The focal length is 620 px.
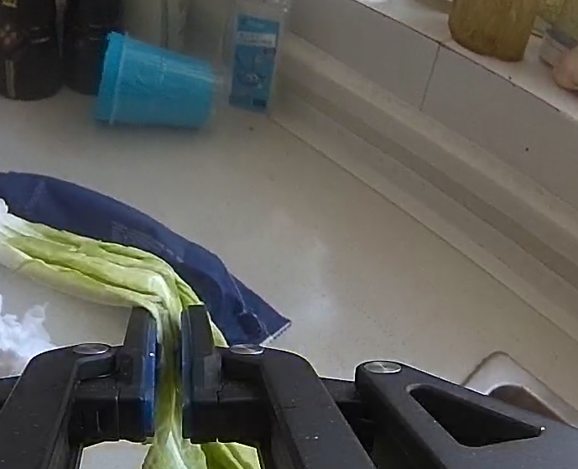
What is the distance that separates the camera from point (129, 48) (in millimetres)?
411

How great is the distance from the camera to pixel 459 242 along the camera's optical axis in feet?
1.385

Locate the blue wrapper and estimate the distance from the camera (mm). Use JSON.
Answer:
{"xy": [140, 228], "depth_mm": 312}

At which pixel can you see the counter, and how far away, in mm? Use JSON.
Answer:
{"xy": [340, 195], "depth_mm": 442}

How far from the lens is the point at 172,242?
1.004 feet

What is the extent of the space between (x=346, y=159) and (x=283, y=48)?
10.2cm

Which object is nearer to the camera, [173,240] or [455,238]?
[173,240]

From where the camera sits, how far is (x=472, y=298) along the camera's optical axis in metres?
0.387

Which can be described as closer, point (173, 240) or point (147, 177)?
point (173, 240)

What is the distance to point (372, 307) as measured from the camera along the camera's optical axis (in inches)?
14.41

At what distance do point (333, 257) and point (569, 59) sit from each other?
207 mm

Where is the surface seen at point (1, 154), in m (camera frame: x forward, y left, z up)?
(0.404, 0.203, 0.055)

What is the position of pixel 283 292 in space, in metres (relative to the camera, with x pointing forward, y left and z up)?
(0.363, 0.003, -0.034)

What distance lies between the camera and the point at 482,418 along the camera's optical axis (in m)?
0.081

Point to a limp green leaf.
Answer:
(86, 257)

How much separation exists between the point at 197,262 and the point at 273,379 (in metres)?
0.214

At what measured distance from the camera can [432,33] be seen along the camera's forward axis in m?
0.412

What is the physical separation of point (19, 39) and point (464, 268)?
36.4cm

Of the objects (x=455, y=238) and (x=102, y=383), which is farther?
(x=455, y=238)

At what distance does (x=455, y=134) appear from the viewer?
41.9 centimetres
